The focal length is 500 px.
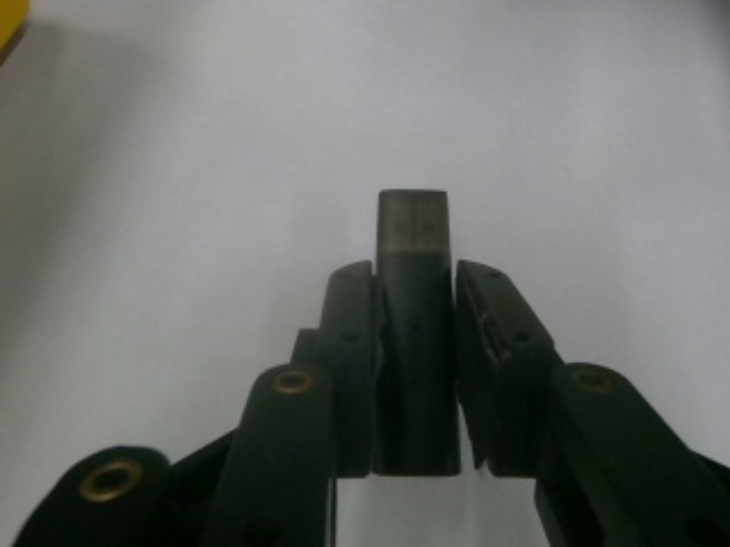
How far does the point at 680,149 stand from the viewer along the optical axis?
185 mm

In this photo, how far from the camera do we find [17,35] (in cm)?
19.3

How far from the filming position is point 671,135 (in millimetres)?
187

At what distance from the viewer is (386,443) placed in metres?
0.089

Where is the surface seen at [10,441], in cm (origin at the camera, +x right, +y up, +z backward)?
(-9.4, -4.4, -13.0)

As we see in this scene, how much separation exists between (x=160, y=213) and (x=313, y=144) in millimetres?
58

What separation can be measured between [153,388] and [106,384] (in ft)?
0.044

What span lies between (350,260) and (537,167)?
0.078 metres

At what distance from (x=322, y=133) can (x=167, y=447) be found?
116mm

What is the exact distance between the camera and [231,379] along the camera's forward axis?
0.461 feet

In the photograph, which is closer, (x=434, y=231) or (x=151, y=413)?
(x=434, y=231)

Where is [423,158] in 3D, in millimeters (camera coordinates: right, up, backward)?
(21, 42, -178)

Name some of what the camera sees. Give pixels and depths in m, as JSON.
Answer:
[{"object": "small cylinder", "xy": [414, 331], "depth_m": 0.094}]

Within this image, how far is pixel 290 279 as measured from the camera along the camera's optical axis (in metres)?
0.155

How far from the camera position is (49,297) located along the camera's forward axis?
14.8cm

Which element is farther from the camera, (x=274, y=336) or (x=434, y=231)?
(x=274, y=336)

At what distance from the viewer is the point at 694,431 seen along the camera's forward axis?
141 mm

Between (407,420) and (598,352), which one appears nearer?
(407,420)
